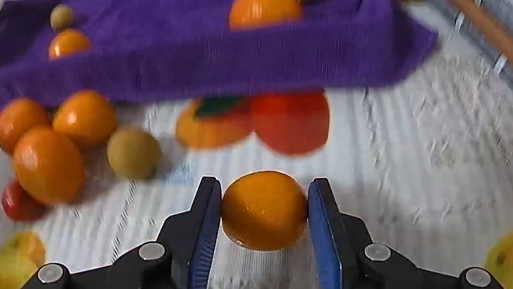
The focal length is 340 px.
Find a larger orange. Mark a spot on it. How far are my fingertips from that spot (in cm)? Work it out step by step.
Where the fingertips would meet: pixel (267, 195), depth ≈ 12.9 cm
Larger orange: pixel (265, 205), depth ≈ 10.4 cm
Forward = object depth − fingertip depth = 10.4 − 12.9 = -2.5 cm
Right of the fingertips ≈ -0.1 cm
Down from the fingertips ≈ -0.4 cm
Total distance = √(forward² + right² + down²) = √((-2.5)² + (-0.1)² + (-0.4)²) = 2.5 cm
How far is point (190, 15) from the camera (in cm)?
25.3
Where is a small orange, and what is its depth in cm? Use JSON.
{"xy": [23, 113], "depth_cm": 17.5}
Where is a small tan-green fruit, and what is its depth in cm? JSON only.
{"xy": [134, 153], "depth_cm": 15.2}
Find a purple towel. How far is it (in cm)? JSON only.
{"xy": [152, 1], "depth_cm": 28.1}
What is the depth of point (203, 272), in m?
0.08
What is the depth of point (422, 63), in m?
0.19
